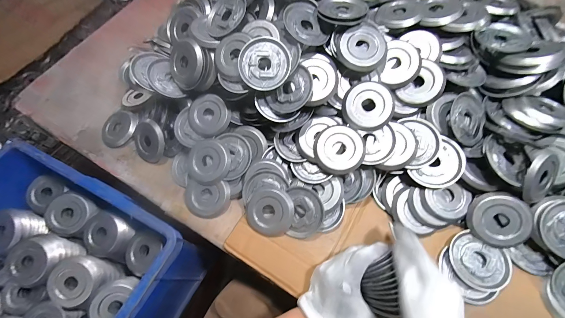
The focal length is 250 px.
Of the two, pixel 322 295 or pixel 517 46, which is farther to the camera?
pixel 517 46

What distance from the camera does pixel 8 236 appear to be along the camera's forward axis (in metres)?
0.501

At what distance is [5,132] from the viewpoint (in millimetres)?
1087

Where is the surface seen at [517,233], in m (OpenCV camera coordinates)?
(0.359, 0.114, 0.383)

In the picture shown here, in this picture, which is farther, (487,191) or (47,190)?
(47,190)

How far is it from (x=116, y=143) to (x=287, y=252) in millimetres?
428

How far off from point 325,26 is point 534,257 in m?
0.522

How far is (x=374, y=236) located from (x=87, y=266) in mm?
503

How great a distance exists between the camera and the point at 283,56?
0.422 meters

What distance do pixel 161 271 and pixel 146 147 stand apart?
0.245 m

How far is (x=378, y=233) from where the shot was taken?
428mm

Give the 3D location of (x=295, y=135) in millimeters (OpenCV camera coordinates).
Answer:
(23, -42, 447)

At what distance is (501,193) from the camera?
0.390 meters

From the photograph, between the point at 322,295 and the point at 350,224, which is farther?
the point at 350,224

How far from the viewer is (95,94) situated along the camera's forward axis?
2.071 feet

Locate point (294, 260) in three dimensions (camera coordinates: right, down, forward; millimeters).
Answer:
(19, 167, 413)

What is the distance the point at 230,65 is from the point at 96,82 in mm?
456

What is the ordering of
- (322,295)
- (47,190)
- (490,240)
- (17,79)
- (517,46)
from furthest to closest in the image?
(17,79) → (47,190) → (517,46) → (490,240) → (322,295)

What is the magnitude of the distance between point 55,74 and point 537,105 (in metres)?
1.076

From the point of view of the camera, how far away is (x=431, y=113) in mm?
426

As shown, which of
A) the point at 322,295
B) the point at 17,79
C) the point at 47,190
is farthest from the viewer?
the point at 17,79

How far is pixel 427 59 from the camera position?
1.404 feet

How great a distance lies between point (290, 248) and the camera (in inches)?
16.71
